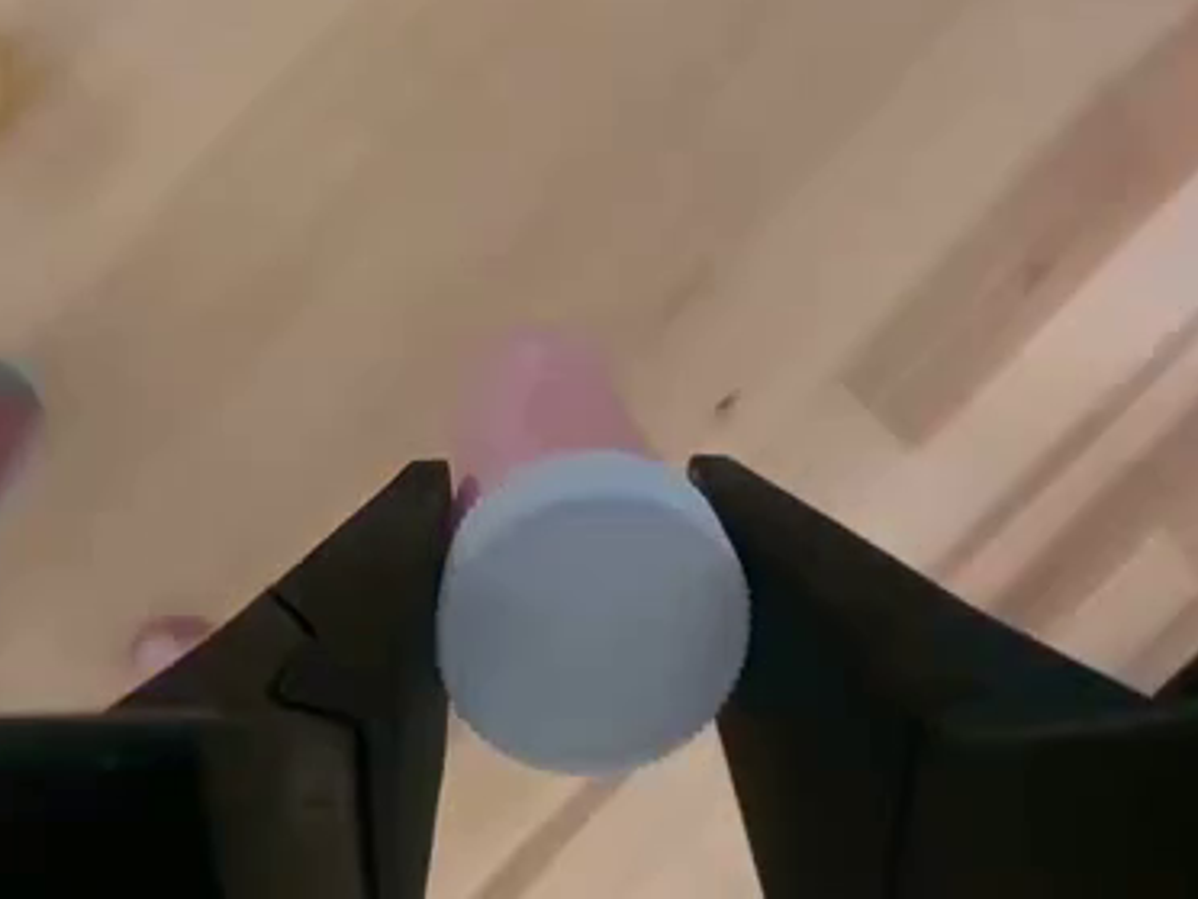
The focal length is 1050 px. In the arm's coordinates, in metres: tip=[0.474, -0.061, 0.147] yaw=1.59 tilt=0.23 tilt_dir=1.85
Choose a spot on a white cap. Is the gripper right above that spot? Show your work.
White cap: pixel (597, 594)
Where the gripper would land: (564, 510)
Gap right in the image ≈ -0.005 m, ignoring height (the point only appears right of the landing spot because of the viewpoint)
Gap up in the image ≈ 0.006 m, ignoring height (the point only appears below the landing spot because of the viewpoint)
Image right, in the arm's axes = (cos(yaw), sin(yaw)) = (cos(1.59), sin(1.59)) = (-0.019, 1.000)
Image up, in the arm's axes = (-sin(yaw), cos(yaw)) = (-1.000, -0.019)
Move = gap right · image right + gap up · image up = -0.005 · (-0.019, 1.000) + 0.006 · (-1.000, -0.019) = (-0.006, -0.005) m
Target = tip + move = (0.474, -0.061) + (-0.006, -0.005) = (0.468, -0.066) m
Distance to move = √((-0.006)² + (-0.005)²) = 0.008 m
Lined up (within 0.02 m)? 0.008 < 0.02, so yes
